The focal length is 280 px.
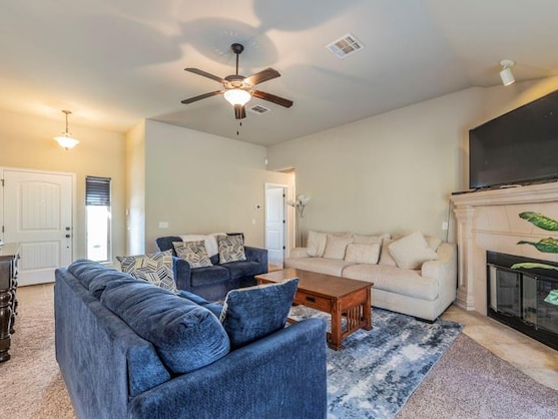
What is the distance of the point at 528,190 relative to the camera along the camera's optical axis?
8.98 feet

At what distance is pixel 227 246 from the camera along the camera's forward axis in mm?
4648

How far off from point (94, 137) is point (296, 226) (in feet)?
14.3

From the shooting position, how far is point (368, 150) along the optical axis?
16.3 feet

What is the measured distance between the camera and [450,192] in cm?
399

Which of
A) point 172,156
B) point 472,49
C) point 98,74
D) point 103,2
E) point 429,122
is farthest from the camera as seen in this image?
point 172,156

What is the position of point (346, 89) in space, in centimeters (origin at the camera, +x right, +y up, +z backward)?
(91, 160, -381)

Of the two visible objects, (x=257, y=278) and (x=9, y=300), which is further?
(x=257, y=278)

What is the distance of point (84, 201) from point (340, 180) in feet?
16.0

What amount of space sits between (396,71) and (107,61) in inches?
128

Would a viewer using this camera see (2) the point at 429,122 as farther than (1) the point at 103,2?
Yes

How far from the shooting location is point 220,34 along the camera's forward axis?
2.63m

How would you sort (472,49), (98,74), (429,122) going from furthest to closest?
(429,122) > (98,74) > (472,49)

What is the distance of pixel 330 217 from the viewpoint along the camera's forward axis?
5576mm

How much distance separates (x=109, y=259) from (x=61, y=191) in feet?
4.89

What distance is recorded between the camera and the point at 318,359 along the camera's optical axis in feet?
4.58

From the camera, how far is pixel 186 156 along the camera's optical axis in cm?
549

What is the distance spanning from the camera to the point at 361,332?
290 cm

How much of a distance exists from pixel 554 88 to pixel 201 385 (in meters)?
4.24

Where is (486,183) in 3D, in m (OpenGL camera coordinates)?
(2.51, 0.31, -3.38)

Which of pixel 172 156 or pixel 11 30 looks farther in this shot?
pixel 172 156

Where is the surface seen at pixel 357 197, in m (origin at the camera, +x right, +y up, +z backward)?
(1.42, 0.21, -5.12)

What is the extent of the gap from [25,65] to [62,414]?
356cm
